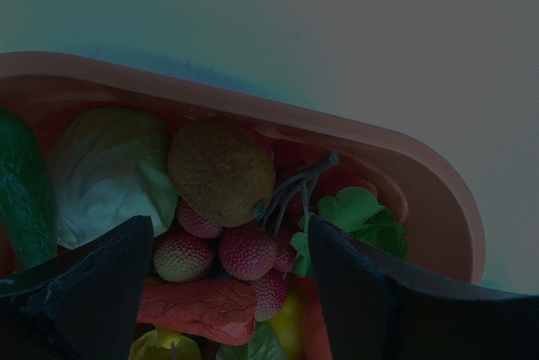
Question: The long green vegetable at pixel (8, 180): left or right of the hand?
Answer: left

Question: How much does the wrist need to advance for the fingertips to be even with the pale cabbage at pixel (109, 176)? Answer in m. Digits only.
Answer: 0.033

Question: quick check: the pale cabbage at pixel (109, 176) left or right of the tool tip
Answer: left

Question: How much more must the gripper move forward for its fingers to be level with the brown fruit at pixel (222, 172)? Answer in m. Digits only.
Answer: 0.022

